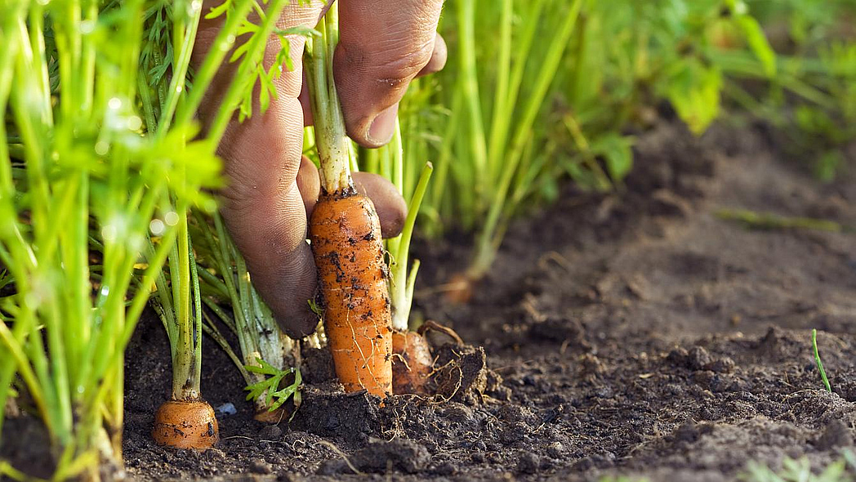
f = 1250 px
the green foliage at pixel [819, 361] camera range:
11.8 inches
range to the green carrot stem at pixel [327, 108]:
11.3 inches
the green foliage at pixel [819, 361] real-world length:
0.6 inches
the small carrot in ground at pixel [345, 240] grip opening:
0.6 inches
